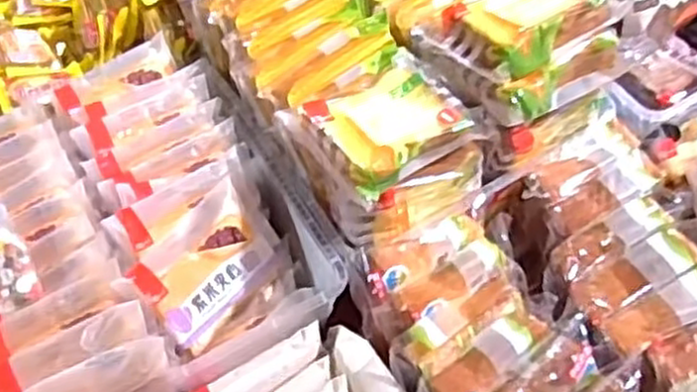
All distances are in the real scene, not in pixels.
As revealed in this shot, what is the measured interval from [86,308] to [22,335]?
5.1cm

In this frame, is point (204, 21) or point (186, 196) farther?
point (204, 21)

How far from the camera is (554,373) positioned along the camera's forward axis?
584 mm

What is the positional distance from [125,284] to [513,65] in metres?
0.34

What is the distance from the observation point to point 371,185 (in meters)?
0.56

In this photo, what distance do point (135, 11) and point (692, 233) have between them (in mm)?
556

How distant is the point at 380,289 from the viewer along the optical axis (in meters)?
0.61

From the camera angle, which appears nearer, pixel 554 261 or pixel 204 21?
pixel 554 261

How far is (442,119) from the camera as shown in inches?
23.47

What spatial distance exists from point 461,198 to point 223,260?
209 mm

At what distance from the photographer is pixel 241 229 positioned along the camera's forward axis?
636 mm

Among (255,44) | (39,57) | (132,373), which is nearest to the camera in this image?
(132,373)

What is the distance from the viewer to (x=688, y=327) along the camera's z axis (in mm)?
604

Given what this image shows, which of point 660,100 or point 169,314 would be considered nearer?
point 169,314

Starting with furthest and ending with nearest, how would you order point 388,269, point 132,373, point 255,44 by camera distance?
point 255,44
point 388,269
point 132,373

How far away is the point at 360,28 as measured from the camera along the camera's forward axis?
2.186 ft

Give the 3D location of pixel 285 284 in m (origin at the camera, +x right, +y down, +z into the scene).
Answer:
(-0.055, 0.078, 0.670)

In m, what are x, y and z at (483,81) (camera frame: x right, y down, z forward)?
(0.108, -0.092, 0.619)

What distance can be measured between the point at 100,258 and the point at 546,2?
420mm

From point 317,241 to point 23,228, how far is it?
0.24m

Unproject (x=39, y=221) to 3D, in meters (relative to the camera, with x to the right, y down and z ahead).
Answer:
(-0.260, 0.021, 0.630)

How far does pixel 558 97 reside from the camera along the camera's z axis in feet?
2.05

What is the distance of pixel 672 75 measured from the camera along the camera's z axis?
0.74 metres
